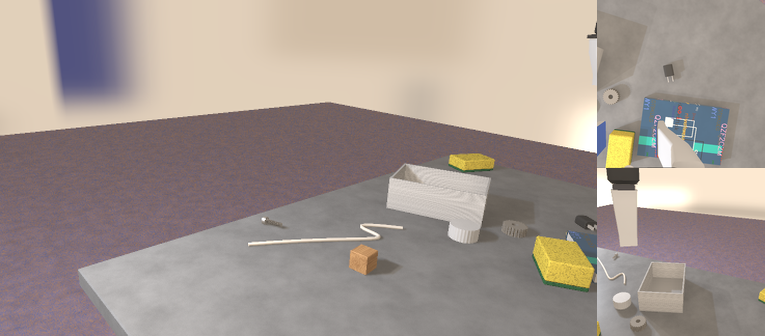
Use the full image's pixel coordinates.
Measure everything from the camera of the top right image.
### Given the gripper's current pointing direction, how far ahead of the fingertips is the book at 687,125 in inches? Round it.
11

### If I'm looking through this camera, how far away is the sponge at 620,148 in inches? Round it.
15

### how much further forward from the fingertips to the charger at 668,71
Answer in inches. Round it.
10

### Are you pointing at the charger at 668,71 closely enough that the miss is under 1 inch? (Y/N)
N

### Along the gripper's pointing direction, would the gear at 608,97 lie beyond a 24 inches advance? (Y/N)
N

